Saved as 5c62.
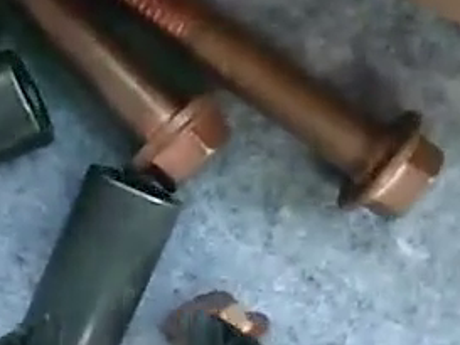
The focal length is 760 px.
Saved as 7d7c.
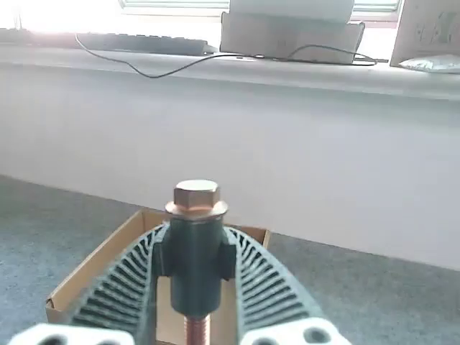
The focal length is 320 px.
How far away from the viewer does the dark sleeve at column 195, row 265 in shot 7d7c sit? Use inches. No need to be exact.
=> 4
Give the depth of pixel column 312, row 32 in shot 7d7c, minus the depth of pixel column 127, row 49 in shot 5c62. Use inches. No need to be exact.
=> 11
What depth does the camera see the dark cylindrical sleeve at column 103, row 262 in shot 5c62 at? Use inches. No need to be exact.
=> 5
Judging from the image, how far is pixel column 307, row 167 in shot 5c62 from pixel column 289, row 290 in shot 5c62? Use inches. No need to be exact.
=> 1
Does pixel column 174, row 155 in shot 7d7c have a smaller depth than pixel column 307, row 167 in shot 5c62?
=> No
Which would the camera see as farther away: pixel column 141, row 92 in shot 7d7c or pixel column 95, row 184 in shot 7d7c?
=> pixel column 95, row 184 in shot 7d7c
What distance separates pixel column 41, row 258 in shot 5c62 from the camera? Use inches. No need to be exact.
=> 6
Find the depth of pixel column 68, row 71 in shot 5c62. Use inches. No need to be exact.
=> 6
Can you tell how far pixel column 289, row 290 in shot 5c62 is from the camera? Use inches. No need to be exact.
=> 6
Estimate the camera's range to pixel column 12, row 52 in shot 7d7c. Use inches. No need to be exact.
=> 21
